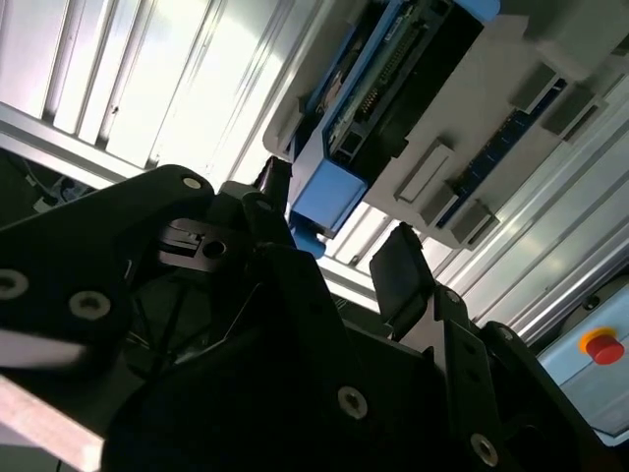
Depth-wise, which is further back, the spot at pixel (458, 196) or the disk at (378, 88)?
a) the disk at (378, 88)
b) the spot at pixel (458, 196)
b
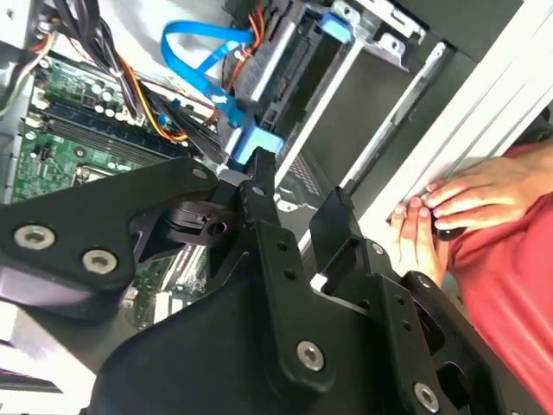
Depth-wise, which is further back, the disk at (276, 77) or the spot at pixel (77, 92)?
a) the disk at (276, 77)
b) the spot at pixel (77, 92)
b
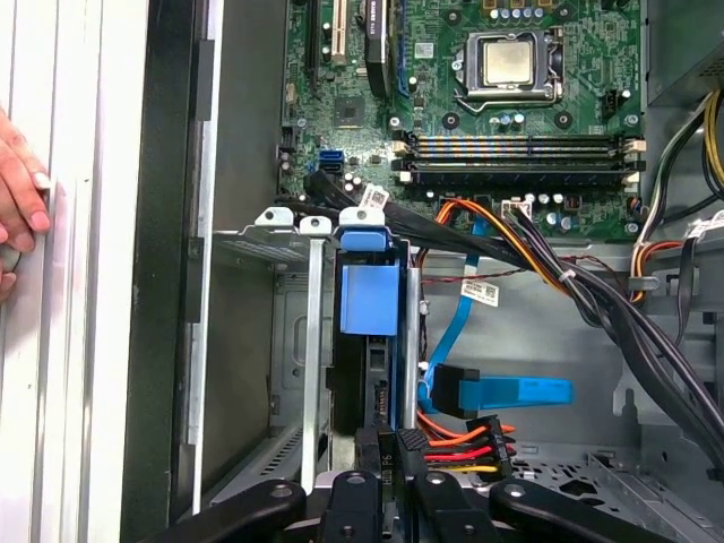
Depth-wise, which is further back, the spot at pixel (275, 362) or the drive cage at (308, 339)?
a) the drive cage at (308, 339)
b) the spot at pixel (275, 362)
b
